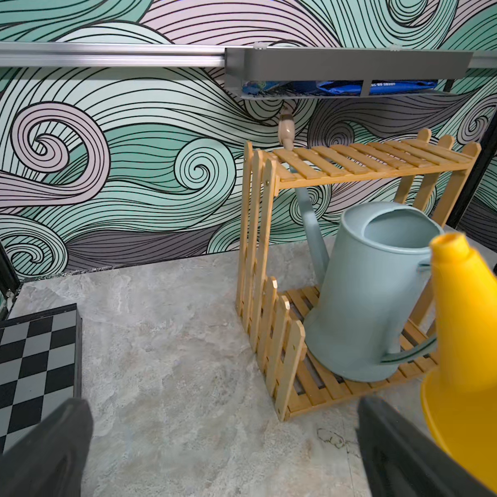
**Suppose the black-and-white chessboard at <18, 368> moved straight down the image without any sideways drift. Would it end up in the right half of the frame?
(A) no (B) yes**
A

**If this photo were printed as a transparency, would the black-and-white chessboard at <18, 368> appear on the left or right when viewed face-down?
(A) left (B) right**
B

